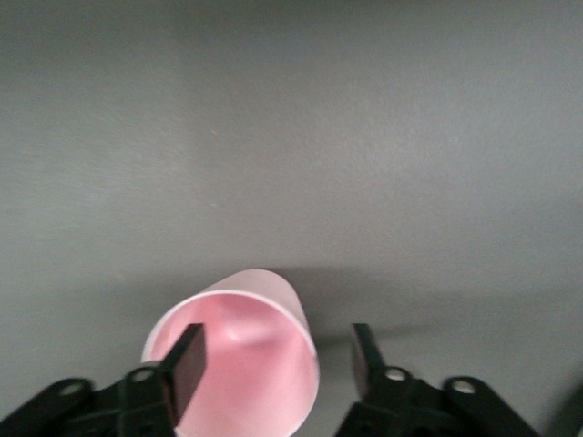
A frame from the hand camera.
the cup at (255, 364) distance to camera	19.3 cm
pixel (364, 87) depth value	22.1 cm
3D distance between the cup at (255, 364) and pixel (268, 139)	13.5 cm
